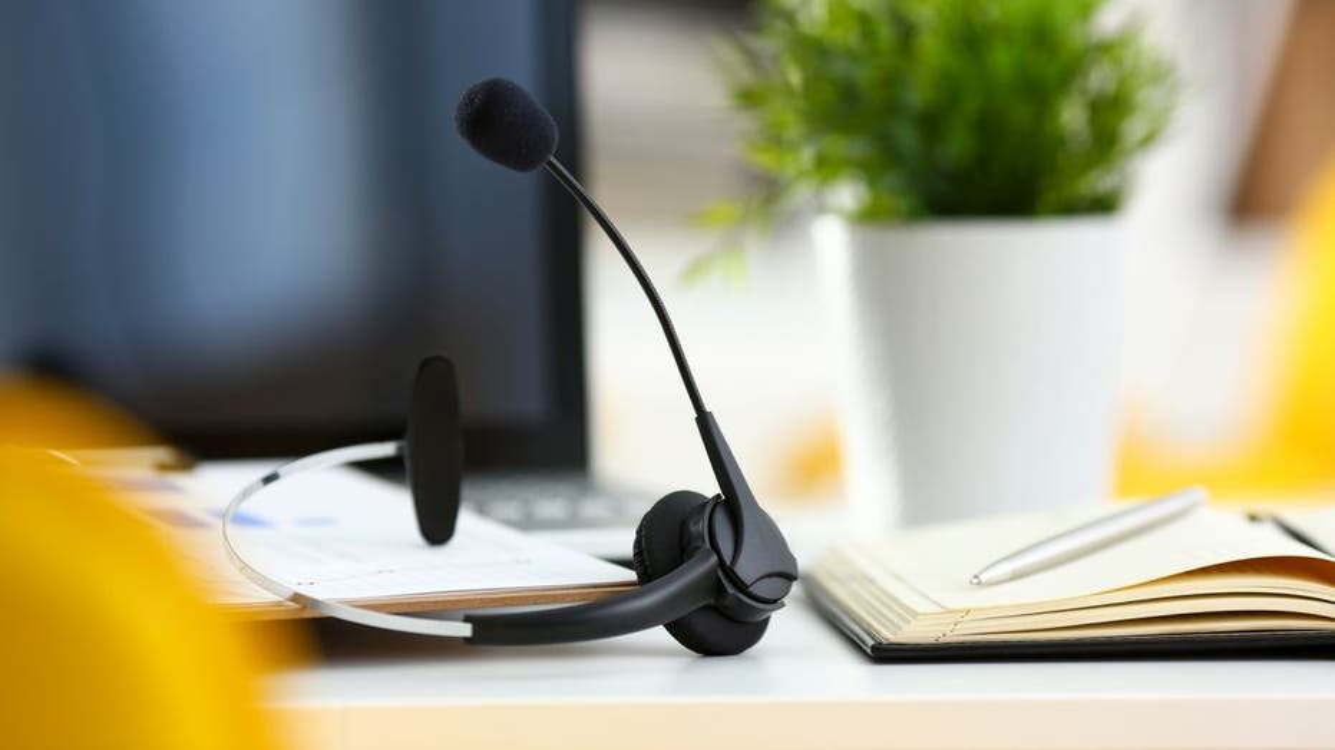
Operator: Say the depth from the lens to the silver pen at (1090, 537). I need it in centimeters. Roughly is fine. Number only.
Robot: 80
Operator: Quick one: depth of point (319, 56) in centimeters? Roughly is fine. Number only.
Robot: 115
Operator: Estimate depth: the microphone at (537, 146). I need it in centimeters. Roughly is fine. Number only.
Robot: 75
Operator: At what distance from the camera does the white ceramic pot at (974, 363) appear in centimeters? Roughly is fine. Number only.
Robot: 102
